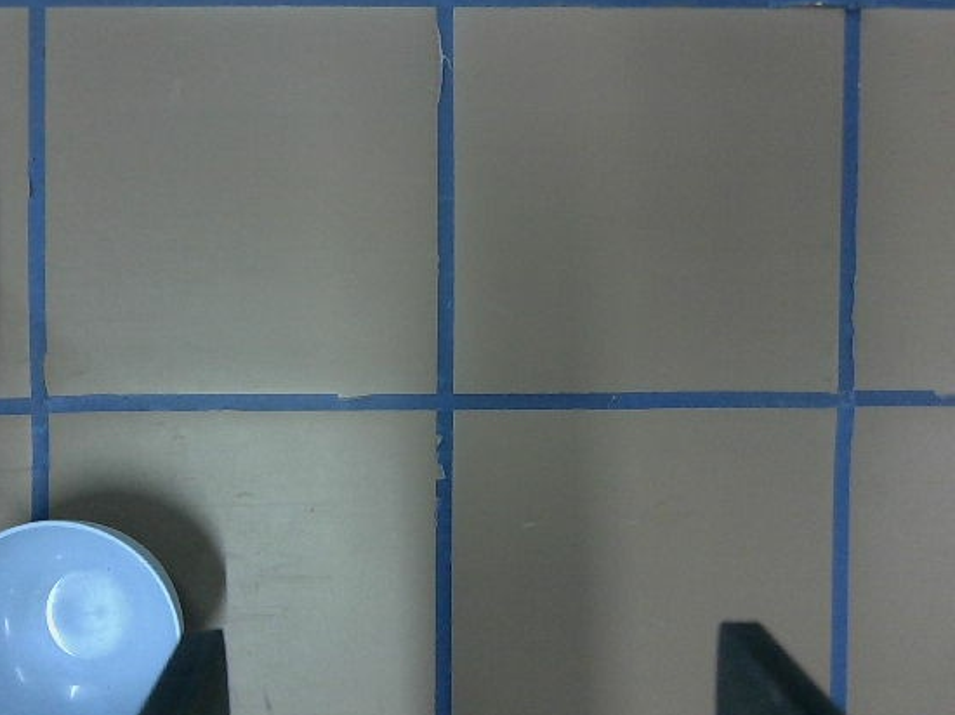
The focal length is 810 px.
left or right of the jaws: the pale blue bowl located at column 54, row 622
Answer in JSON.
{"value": "left"}
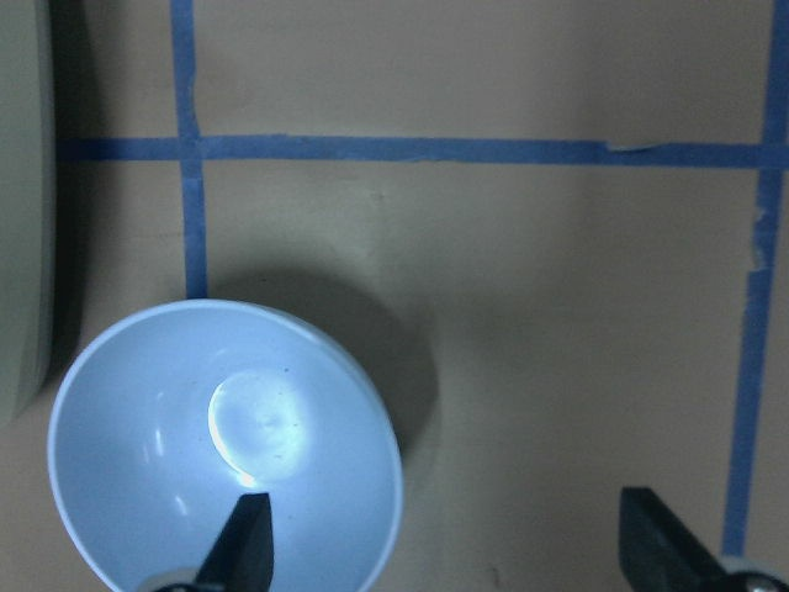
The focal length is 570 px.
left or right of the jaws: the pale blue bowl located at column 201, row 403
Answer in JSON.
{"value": "left"}
